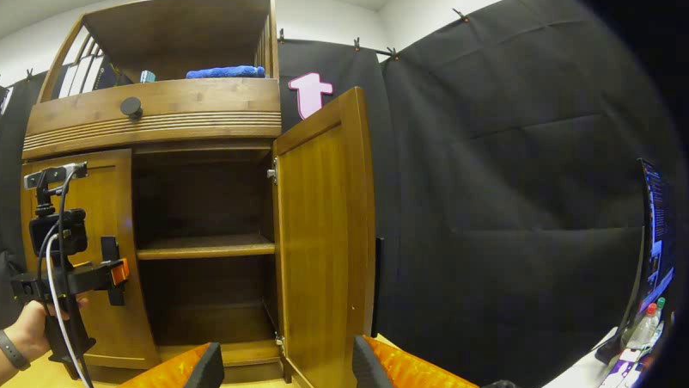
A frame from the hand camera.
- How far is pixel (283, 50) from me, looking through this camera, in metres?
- 1.122 m.
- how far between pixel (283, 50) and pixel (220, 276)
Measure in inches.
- 45.4 in.
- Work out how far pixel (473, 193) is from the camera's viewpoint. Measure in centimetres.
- 100.6 cm.
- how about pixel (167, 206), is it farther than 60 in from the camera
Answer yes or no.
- No.
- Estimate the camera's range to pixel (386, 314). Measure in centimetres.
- 118.7 cm.
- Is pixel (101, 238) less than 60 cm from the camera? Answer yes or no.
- Yes.
